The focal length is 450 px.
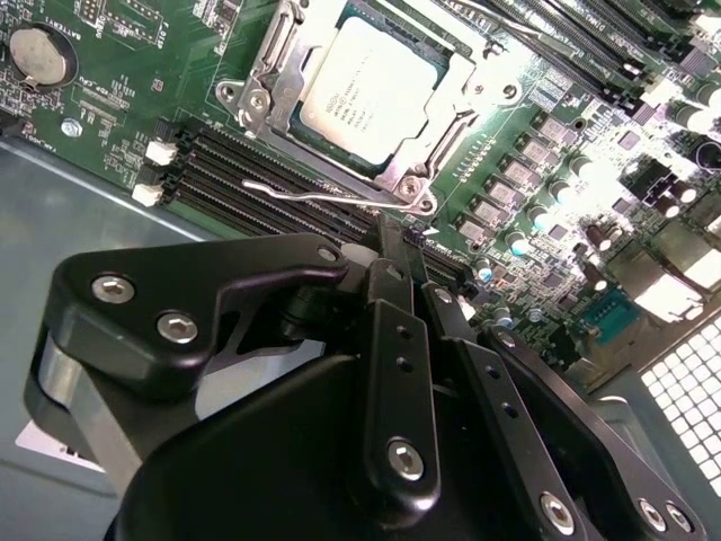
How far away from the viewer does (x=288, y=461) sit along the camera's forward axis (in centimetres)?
6.3

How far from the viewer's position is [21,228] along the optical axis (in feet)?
0.525

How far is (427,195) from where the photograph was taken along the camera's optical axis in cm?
19.4

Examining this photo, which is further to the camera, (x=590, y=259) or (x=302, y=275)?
(x=590, y=259)

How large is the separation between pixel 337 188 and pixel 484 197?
64mm

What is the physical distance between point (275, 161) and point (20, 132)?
108mm

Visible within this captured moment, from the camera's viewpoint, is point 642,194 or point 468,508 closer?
point 468,508

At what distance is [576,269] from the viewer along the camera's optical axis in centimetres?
21.3

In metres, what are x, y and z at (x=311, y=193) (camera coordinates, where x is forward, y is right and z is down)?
(0.195, -0.021, -0.033)

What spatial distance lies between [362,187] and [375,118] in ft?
0.106

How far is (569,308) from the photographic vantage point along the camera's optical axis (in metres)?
0.225

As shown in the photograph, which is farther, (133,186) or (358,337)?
(133,186)

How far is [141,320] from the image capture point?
0.222 feet

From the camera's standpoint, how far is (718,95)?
0.161 m

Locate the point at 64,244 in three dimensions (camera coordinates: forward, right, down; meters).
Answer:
(0.166, -0.110, -0.009)

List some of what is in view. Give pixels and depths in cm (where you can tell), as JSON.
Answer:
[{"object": "cpu cover", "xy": [479, 85], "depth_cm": 16.5}, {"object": "thin wire locking lever", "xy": [299, 197]}]

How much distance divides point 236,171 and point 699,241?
0.635ft

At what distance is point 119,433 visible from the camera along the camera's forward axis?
0.063 m
